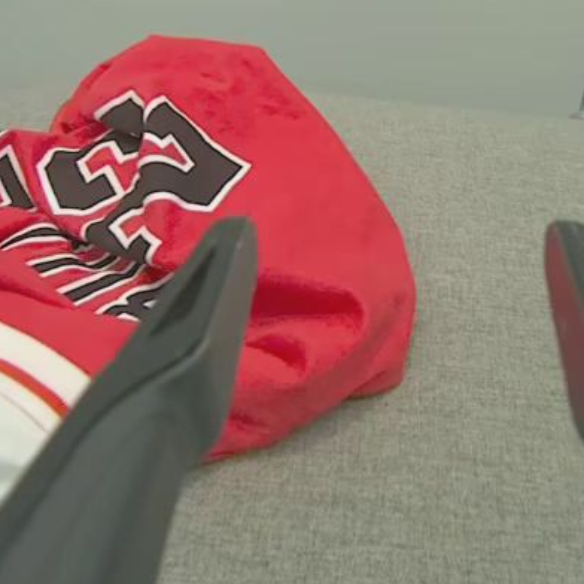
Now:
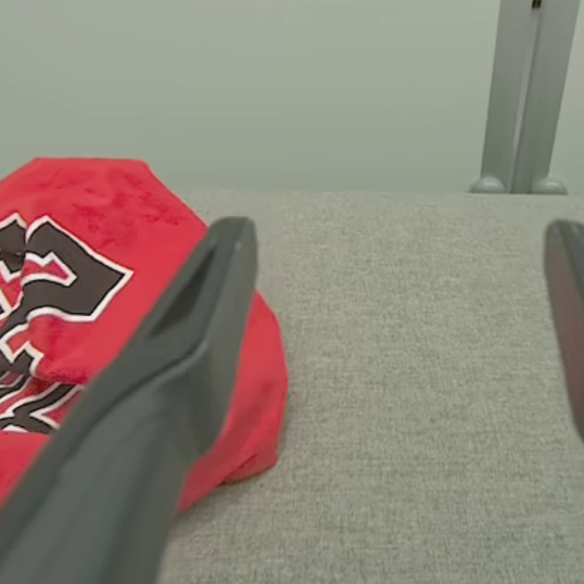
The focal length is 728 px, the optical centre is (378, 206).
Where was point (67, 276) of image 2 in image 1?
[186, 161]
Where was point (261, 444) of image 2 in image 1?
[390, 360]
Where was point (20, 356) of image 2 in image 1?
[135, 242]
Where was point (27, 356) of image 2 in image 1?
[143, 242]
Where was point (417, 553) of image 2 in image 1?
[559, 497]
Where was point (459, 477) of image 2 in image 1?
out of view
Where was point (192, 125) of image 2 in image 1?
[284, 29]
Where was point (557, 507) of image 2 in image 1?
out of view
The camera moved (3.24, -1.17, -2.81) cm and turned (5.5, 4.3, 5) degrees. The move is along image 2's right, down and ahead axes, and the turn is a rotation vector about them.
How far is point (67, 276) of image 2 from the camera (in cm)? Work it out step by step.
In image 1: (186, 161)
Lens distortion: small
Without the rotation = (186, 161) rotated by (-5.5, -4.3, -5) degrees = (126, 250)
Parallax in x = 126 - 67 = 59 px
Pixels from centre = 126 - 378 = -252 px
Depth = (focal length · move right - pixels from centre · move ahead) / parallax = (728 · 3.24 - (-252) · (-2.81)) / 59 = (2358.72 - 708.12) / 59 = 1650.6 / 59 = 28.0 cm
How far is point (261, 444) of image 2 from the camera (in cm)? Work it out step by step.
In image 1: (390, 360)
Lens distortion: small
Without the rotation = (390, 360) rotated by (-5.5, -4.3, -5) degrees = (352, 436)
Parallax in x = 352 - 261 = 91 px
Pixels from centre = 352 - 378 = -26 px
Depth = (focal length · move right - pixels from centre · move ahead) / parallax = (728 · 3.24 - (-26) · (-2.81)) / 91 = (2358.72 - 73.06) / 91 = 2285.66 / 91 = 25.1 cm
